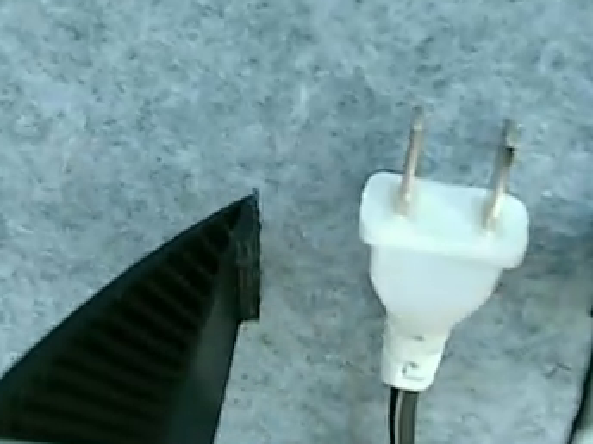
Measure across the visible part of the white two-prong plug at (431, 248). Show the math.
Actual span ≈ 2.3 cm
Edge pixels: (372, 257), (529, 235)
Span in the image = √((529 - 372)² + (257 - 235)²) = 159 px
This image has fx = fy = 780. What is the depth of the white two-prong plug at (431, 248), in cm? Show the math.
Distance = focal length × actual span / span in the image = 780 × 2.3 / 159 = 11.3 cm
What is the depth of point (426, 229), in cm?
11.2
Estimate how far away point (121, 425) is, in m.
0.085
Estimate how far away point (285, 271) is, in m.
0.138
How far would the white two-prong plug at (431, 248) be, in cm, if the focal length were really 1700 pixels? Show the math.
Distance = focal length × actual span / span in the image = 1700 × 2.3 / 159 = 24.6 cm
